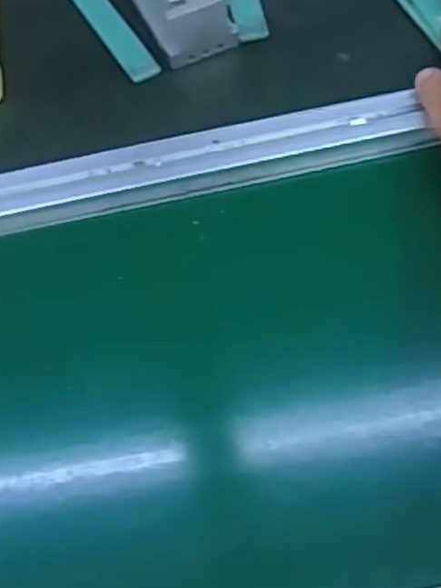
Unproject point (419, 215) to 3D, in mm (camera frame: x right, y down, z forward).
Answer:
(143, -56, 510)

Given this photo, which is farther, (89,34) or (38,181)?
(89,34)

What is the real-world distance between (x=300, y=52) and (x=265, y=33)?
35 millimetres

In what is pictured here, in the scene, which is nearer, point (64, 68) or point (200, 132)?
point (200, 132)

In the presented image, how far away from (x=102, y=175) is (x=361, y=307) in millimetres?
223

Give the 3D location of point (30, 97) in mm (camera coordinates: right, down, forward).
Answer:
(-154, -159, 593)

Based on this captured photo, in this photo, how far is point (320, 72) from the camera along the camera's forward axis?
1.886 ft

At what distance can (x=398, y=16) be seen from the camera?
58.1 cm

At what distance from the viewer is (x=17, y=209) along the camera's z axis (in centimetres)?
53.5

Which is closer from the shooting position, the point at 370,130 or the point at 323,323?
the point at 370,130

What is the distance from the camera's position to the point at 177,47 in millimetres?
576

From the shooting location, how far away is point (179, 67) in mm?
584

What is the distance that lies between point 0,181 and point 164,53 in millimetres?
166

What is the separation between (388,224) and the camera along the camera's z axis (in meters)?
0.520

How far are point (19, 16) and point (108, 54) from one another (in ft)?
0.350

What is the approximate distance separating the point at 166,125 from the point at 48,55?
134mm

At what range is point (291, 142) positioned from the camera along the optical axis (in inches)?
20.89

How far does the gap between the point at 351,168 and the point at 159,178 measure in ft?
0.462

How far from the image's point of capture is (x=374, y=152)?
51.0 cm

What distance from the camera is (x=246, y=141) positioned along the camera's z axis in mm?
537

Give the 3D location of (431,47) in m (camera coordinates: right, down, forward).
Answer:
(0.165, -0.191, 0.562)
